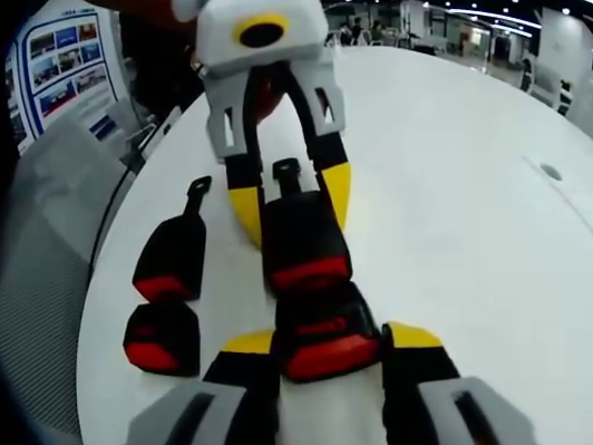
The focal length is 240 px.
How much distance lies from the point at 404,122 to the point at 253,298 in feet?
0.99

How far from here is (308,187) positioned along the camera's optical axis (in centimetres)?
21.4

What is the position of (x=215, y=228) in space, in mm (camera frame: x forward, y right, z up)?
(202, -72, -5)

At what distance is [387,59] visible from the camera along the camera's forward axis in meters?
0.72

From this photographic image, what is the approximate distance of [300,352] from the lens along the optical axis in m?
0.10

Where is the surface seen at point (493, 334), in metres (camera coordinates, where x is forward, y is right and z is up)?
(0.093, 0.117, -0.069)

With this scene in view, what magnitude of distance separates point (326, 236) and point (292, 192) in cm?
7.7

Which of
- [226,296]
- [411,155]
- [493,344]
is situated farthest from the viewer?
[411,155]

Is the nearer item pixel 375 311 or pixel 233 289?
pixel 375 311

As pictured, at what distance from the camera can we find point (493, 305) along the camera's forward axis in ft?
0.35

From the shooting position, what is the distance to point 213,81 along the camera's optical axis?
0.13 metres

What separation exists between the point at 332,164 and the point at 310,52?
78 mm

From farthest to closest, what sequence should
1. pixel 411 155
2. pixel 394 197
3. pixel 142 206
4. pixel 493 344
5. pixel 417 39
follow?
1. pixel 417 39
2. pixel 142 206
3. pixel 411 155
4. pixel 394 197
5. pixel 493 344

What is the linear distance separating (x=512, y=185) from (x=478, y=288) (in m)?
0.15

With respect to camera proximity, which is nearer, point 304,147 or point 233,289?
point 233,289

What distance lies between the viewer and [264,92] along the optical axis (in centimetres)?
16.5

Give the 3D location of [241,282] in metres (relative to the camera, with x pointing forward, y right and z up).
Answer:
(0.158, -0.039, -0.042)

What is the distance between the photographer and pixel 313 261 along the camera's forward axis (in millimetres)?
124

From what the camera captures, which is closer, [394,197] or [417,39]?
[394,197]

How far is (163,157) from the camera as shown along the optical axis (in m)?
0.35

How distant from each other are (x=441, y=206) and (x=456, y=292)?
3.19 inches

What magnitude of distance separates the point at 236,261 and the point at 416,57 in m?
1.17

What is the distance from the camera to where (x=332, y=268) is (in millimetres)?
125
